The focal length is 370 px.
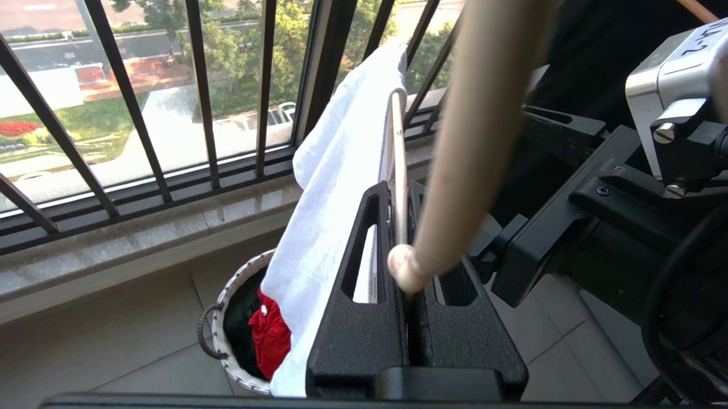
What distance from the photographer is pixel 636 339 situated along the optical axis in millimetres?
1153

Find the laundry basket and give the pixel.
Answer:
(224,353)

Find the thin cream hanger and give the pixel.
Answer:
[397, 171]
